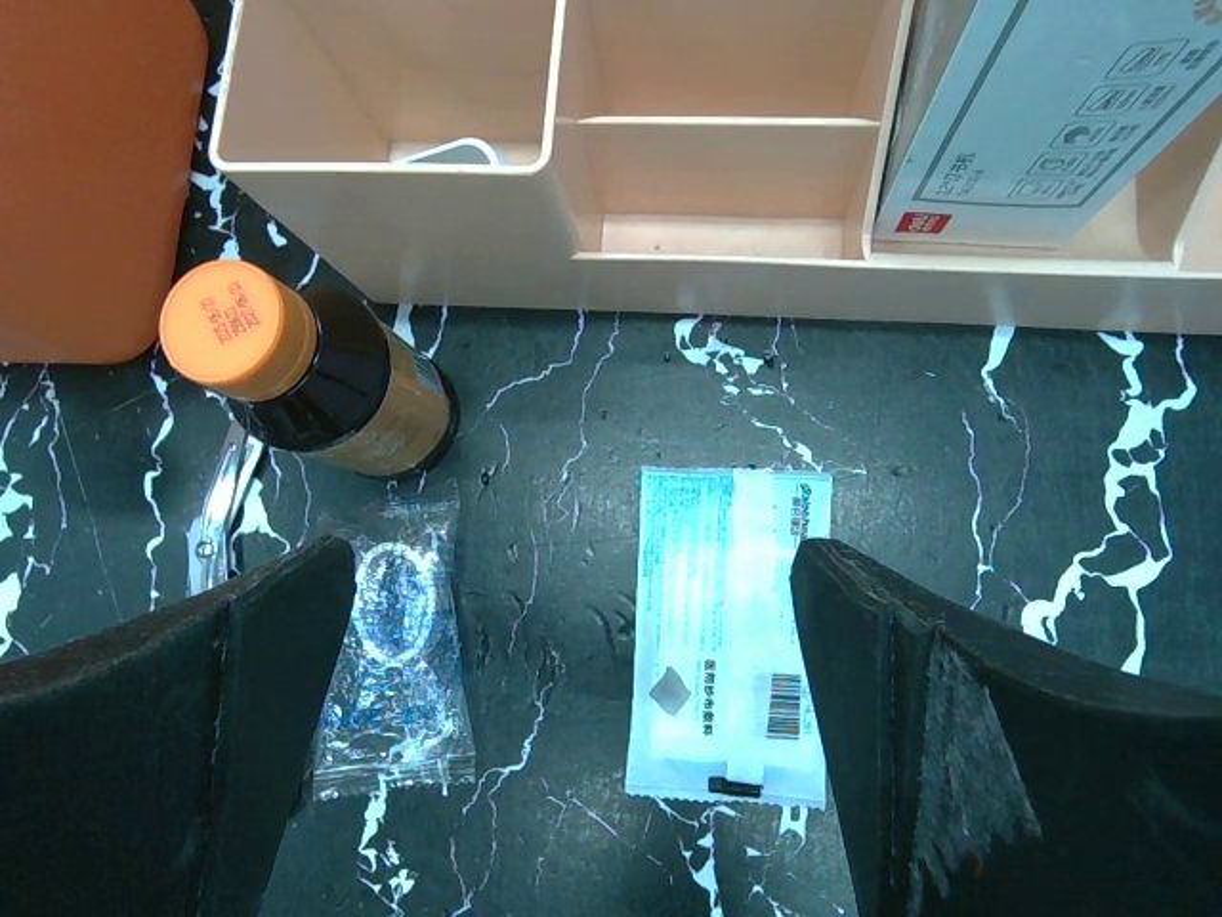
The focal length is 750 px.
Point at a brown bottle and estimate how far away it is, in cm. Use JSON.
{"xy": [316, 377], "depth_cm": 17.7}
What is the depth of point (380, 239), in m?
0.211
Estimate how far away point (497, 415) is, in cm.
25.3
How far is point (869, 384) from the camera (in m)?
0.241
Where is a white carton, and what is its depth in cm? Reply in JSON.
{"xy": [1041, 104], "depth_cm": 15.0}
